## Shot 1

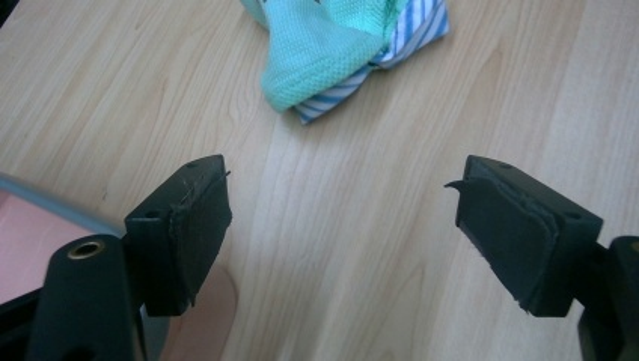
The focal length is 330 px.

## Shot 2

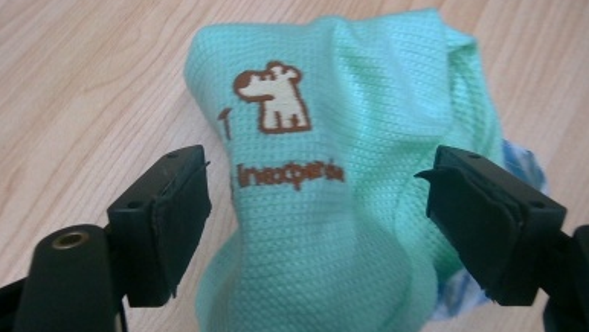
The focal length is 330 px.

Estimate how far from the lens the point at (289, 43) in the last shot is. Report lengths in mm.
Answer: 108
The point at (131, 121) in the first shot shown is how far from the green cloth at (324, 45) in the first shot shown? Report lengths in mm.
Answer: 172
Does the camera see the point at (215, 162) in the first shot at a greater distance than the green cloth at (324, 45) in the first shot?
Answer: no
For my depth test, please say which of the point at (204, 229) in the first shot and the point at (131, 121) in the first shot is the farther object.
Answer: point at (131, 121) in the first shot
